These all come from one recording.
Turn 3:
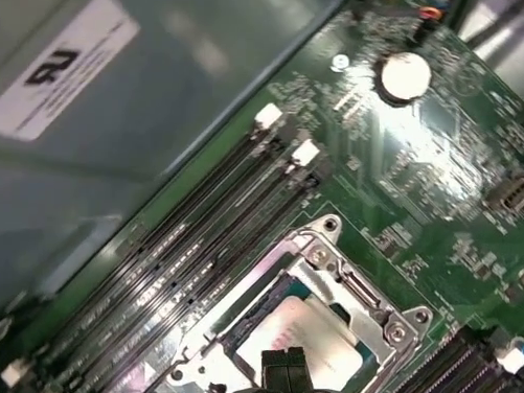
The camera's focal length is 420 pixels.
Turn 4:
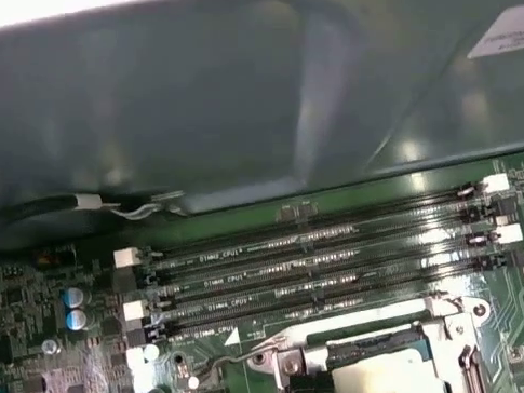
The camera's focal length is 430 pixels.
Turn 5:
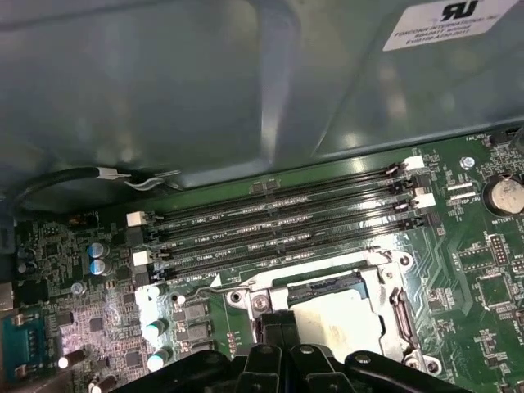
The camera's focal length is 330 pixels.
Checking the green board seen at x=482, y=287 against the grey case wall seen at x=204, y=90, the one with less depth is the grey case wall.
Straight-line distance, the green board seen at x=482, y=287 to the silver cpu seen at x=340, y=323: 8.4 cm.
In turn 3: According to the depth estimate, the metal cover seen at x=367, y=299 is 17.3 cm from the camera.
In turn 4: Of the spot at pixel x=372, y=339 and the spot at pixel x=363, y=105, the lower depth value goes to the spot at pixel x=363, y=105.
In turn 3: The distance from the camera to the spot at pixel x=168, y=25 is 8.6 cm.
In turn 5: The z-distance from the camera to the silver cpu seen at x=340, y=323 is 16.3 cm.
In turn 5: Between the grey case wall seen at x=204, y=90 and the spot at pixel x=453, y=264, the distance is 16.4 cm.
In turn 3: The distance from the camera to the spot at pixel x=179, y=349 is 17.9 cm.
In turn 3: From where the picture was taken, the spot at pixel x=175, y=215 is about 17.9 cm away.
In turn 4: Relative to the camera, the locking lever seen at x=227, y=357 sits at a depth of 17.2 cm.
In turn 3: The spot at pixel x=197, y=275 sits 17.9 cm from the camera.
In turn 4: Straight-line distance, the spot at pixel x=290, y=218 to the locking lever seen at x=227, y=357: 6.3 cm.
